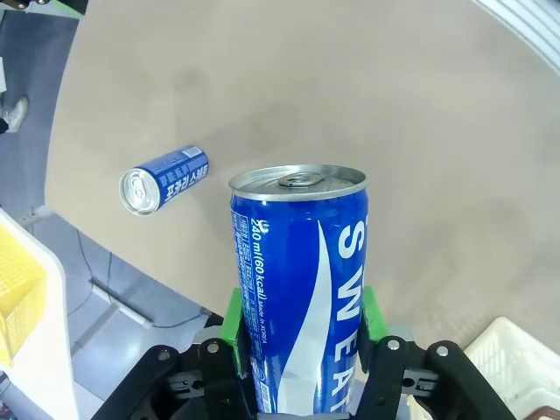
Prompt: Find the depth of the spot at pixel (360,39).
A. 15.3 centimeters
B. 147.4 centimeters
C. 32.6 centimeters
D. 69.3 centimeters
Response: C

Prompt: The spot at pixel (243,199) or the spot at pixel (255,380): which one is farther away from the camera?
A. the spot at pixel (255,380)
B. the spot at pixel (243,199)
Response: A

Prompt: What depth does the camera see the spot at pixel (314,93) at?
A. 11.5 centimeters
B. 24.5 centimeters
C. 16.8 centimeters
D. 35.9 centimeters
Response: D

